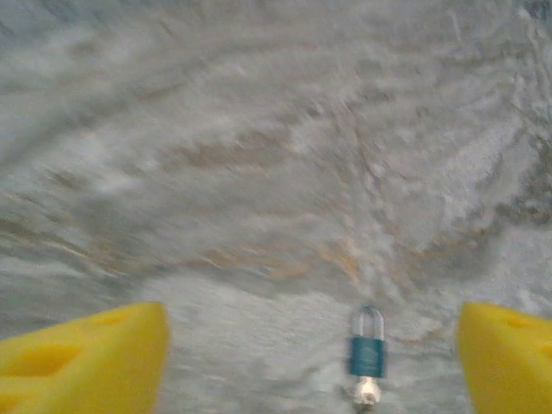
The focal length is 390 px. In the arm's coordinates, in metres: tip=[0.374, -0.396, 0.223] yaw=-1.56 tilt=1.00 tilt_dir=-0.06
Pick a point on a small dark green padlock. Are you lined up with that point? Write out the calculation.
Small dark green padlock: pixel (367, 349)
Going straight down, the gripper lands at: (282, 381)
Offset right in the picture ≈ 0.058 m
Offset up in the picture ≈ 0.019 m
Picture right, in the arm's axes = (cos(yaw), sin(yaw)) = (cos(-1.56), sin(-1.56)) = (0.011, -1.000)
Picture up, in the arm's axes = (-sin(yaw), cos(yaw)) = (1.000, 0.011)
Move = offset right · picture right + offset up · picture up = 0.058 · (0.011, -1.000) + 0.019 · (1.000, 0.011) = (0.020, -0.058) m
Target = tip + move = (0.374, -0.396) + (0.020, -0.058) = (0.394, -0.454) m
Distance to move = √(0.020² + (-0.058)²) = 0.061 m
Lined up (within 0.02 m)? 0.061 ≥ 0.02, so no
